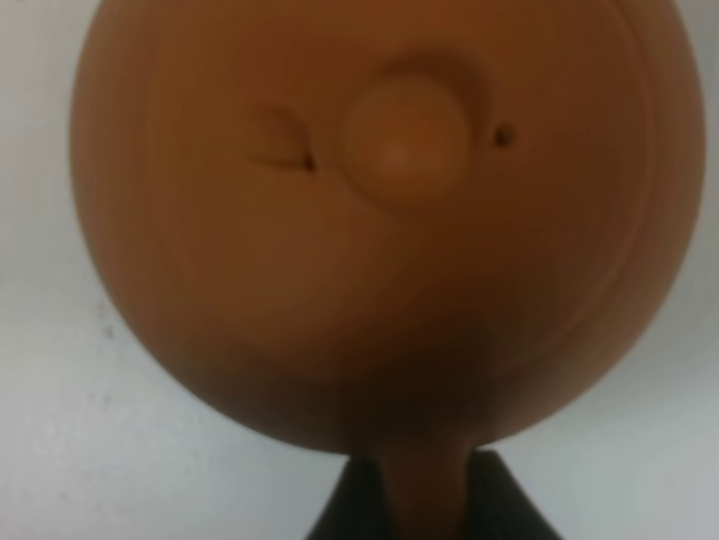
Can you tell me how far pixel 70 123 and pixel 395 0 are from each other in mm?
63

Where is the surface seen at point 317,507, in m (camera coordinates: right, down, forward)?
(-0.009, 0.049, 0.168)

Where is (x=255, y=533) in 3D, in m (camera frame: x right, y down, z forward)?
(-0.022, 0.055, 0.170)

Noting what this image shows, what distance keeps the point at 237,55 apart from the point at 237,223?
0.029m

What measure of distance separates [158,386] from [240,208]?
43 mm

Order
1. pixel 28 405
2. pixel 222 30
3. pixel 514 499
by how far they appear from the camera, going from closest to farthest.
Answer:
pixel 514 499, pixel 222 30, pixel 28 405

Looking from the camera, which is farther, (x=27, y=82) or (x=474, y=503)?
(x=27, y=82)

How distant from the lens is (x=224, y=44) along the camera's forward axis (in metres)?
0.143

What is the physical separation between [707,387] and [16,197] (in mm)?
140

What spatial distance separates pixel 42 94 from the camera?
15.4 centimetres

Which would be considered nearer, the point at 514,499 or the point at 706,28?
the point at 514,499

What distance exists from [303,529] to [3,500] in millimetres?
60

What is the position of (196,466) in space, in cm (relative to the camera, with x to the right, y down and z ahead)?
(-3.3, 4.0, 16.7)

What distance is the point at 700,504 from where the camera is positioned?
0.553 ft

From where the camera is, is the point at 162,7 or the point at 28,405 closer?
the point at 162,7

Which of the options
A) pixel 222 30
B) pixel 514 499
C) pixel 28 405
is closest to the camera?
pixel 514 499

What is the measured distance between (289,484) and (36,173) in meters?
0.078

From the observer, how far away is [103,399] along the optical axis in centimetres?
16.4

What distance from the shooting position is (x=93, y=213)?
0.501ft

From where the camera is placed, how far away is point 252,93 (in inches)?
5.68

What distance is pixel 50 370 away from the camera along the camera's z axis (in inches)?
6.41

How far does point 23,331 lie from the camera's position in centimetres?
16.2

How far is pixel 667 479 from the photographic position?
0.168 m
